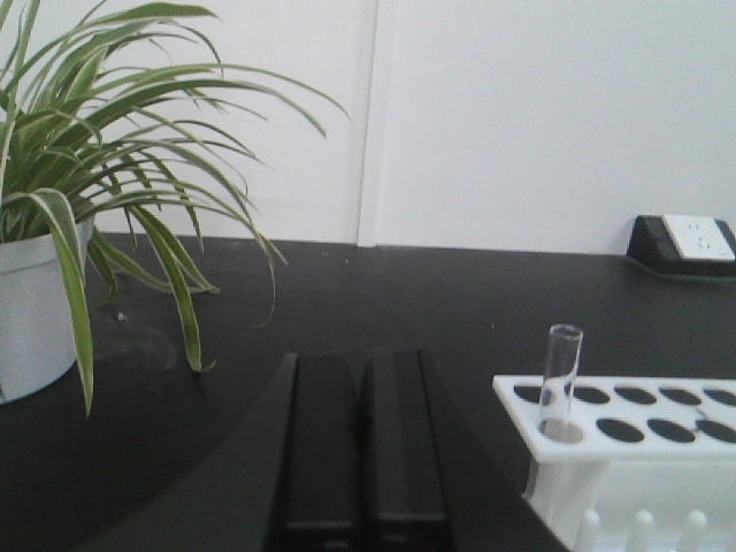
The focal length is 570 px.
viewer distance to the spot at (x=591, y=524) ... 0.29 m
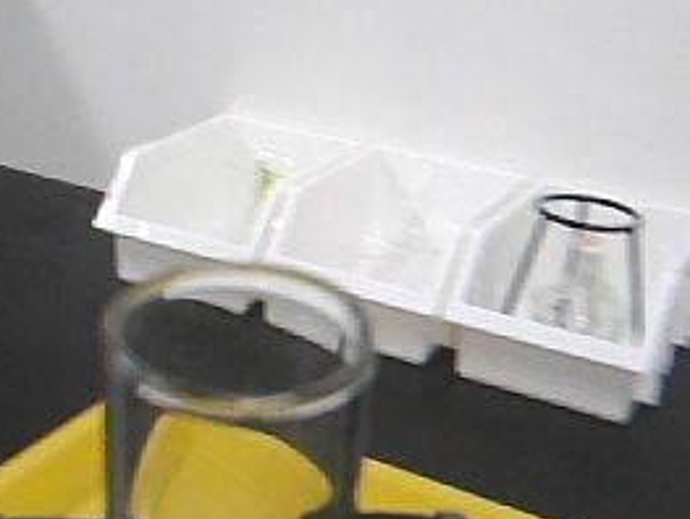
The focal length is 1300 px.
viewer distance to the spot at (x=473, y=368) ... 1.02 m
